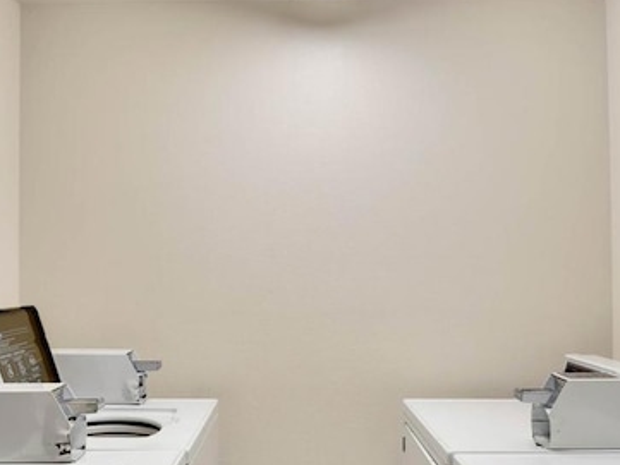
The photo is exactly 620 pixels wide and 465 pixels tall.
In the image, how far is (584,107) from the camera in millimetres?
2735

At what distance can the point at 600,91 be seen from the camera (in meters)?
2.74

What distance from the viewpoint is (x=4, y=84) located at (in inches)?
102

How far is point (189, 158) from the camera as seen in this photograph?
8.87 ft

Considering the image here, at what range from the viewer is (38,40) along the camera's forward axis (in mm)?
2735

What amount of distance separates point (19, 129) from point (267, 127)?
0.98m

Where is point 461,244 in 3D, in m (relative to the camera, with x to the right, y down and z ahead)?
(0.58, 0.05, 2.69)

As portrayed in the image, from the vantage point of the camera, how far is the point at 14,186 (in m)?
2.67

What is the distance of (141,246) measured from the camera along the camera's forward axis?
2682 millimetres

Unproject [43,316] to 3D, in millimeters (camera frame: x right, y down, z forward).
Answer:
(-1048, 332, 2668)

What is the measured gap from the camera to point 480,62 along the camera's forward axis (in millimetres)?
2731

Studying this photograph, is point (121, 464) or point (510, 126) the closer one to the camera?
point (121, 464)

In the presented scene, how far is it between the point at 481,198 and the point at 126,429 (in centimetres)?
156

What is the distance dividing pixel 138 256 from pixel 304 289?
0.66 metres

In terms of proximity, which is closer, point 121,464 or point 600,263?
point 121,464

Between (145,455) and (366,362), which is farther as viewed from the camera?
(366,362)

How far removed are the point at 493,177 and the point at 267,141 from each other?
2.91 feet

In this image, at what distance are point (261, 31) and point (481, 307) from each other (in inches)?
53.9

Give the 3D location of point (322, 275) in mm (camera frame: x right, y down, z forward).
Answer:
(46, 169, 2681)

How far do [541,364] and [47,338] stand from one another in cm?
189

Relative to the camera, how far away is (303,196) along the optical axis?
270 centimetres
